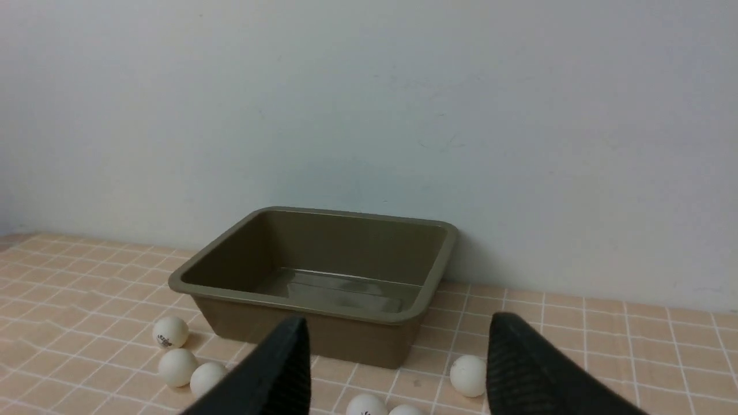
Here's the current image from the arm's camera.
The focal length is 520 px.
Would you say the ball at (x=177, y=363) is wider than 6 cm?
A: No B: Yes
A
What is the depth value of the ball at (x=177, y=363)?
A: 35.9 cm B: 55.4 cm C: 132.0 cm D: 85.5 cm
B
